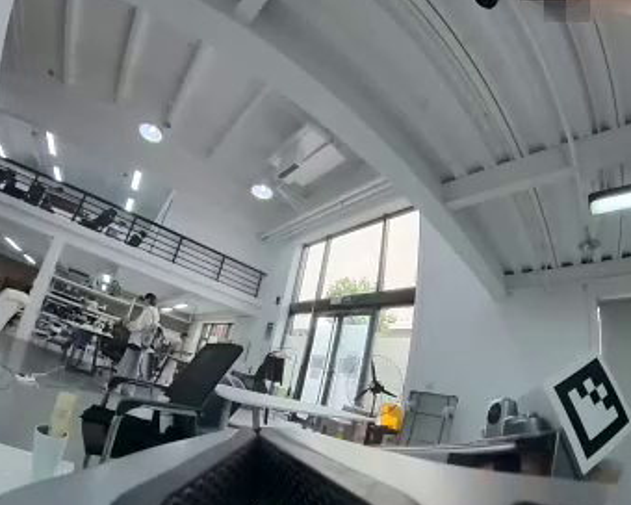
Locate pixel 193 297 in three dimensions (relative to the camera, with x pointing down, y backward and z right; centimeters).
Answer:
(106.4, -623.0, -290.5)

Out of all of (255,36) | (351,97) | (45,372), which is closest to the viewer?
(255,36)

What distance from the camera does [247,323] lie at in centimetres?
665.1

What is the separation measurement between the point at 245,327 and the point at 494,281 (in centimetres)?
544.1

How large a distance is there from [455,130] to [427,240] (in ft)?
9.037

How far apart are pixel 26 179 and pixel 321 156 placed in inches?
249.26

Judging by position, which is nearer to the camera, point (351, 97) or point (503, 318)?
point (351, 97)

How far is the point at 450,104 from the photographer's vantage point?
5.539 ft

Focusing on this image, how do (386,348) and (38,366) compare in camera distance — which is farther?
(386,348)

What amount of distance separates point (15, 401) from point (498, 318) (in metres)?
4.925

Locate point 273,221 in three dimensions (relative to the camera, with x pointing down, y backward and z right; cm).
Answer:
(-85.3, -764.6, -112.3)

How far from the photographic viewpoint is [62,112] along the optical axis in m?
4.631

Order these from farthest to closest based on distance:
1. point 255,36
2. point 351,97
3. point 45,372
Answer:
point 45,372, point 351,97, point 255,36

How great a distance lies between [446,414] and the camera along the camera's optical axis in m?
2.839

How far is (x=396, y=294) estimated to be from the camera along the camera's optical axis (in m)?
4.610

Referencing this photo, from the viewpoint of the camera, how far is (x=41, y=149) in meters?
5.239

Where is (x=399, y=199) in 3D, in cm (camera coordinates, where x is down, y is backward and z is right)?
(-98.2, -524.0, 155.9)

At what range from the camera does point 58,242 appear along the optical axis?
13.640 ft

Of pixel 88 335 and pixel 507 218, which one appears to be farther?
pixel 88 335

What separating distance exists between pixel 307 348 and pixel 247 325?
6.101ft

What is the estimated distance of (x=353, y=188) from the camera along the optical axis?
5.687 m

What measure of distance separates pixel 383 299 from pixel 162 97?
20.489 feet

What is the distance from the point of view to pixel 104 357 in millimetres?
3854
